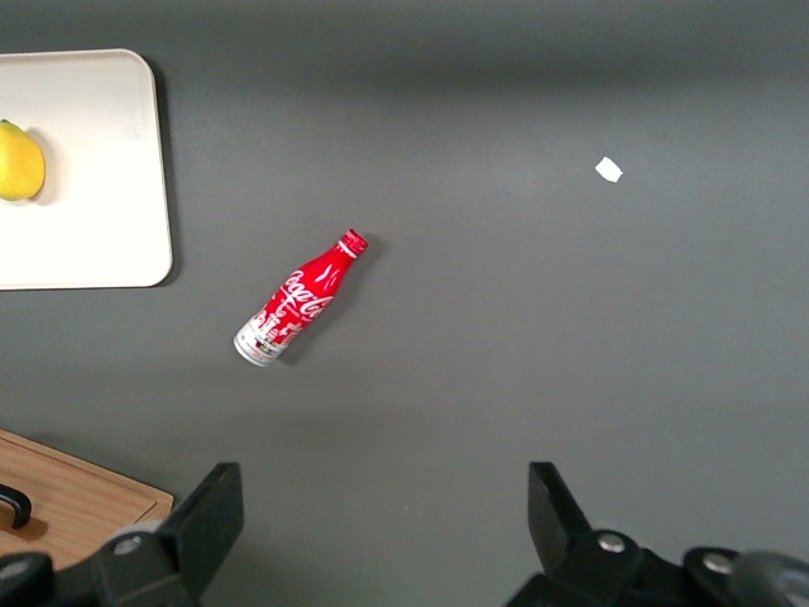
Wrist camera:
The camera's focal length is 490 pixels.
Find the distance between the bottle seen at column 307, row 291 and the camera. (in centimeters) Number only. 51.4
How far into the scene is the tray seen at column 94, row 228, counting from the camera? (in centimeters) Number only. 57.8
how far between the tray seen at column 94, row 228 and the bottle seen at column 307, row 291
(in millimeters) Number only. 289
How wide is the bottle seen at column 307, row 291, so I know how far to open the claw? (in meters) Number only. 0.048
